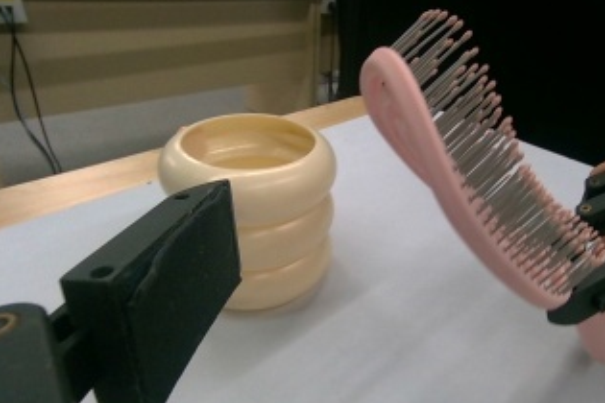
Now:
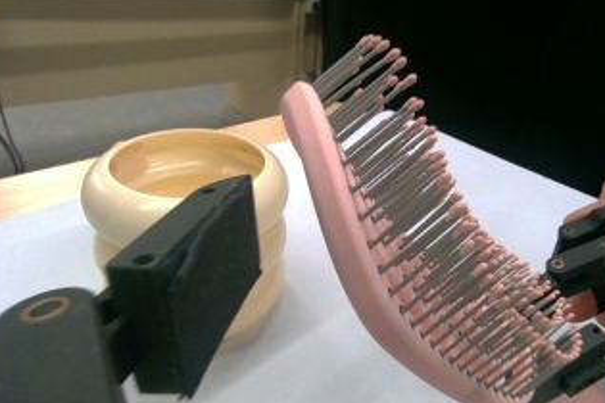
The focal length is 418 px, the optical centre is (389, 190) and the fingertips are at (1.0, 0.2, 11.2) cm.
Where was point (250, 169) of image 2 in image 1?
[297, 151]
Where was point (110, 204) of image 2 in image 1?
[187, 176]
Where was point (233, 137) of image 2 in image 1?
[284, 120]
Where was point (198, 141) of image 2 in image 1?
[252, 125]
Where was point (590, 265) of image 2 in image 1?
out of view
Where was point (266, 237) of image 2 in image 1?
[308, 215]
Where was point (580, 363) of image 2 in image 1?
out of view
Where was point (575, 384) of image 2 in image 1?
[604, 300]
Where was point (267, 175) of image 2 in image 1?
[320, 152]
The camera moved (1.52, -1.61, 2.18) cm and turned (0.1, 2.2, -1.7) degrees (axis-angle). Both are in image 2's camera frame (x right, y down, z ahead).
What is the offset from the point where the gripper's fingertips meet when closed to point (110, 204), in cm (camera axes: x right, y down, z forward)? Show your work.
Match in image 1: (187, 176)
Lens distortion: small
Without the rotation = (187, 176) rotated by (-0.1, -2.2, 1.7) degrees = (167, 170)
Parallax in x = 167 - 110 = 57 px
Pixels from centre = 167 - 389 = -222 px
Depth = (focal length · move right - pixels from centre · move ahead) / parallax = (418 · 1.52 - (-222) · 2.18) / 57 = (635.36 - (-483.96)) / 57 = 1119.32 / 57 = 19.6 cm
Right of the camera = (x - centre x) · depth / focal length = (110 - 389) · 19.6 / 418 = -13.1 cm
Down from the camera = (y - centre y) · depth / focal length = (204 - 190) · 19.6 / 418 = 0.7 cm
Offset = (right, down, depth) - fingertips = (-13.1, 0.7, 19.6) - (1.0, 0.2, 11.2) = (-14.1, 0.5, 8.4) cm
Would the fingertips close on that exact spot? no
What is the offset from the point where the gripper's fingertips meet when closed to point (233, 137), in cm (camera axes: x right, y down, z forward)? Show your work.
Match in image 1: (284, 120)
Lens distortion: small
Without the rotation = (284, 120) rotated by (-0.1, -2.2, 1.7) degrees = (269, 117)
Parallax in x = 269 - 233 = 36 px
Pixels from centre = 269 - 389 = -120 px
Depth = (focal length · move right - pixels from centre · move ahead) / parallax = (418 · 1.52 - (-120) · 2.18) / 36 = (635.36 - (-261.6)) / 36 = 896.96 / 36 = 24.9 cm
Right of the camera = (x - centre x) · depth / focal length = (233 - 389) · 24.9 / 418 = -9.3 cm
Down from the camera = (y - centre y) · depth / focal length = (137 - 190) · 24.9 / 418 = -3.2 cm
Offset = (right, down, depth) - fingertips = (-9.3, -3.2, 24.9) - (1.0, 0.2, 11.2) = (-10.3, -3.4, 13.7) cm
Would the fingertips close on that exact spot? no
